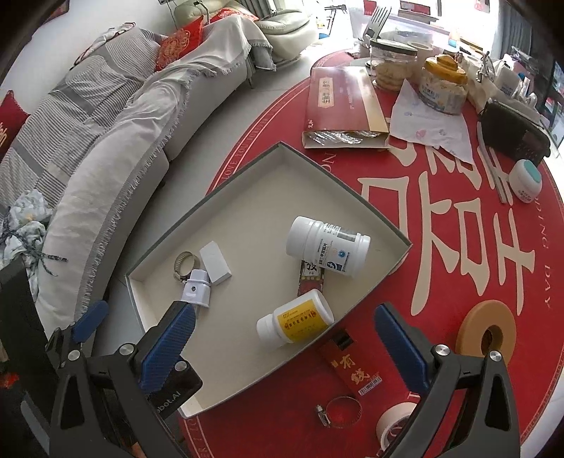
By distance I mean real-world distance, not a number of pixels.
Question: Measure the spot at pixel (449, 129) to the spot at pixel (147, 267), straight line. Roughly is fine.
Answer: 52 cm

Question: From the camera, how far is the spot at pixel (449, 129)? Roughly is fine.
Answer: 25 cm

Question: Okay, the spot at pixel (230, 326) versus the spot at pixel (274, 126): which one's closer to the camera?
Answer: the spot at pixel (230, 326)

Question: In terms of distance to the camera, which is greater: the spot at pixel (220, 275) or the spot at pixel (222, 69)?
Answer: the spot at pixel (222, 69)

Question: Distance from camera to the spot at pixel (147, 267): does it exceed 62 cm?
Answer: no

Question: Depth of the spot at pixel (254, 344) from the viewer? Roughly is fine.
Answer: 20 cm

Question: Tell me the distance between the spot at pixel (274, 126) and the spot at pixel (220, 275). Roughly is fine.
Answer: 27 cm

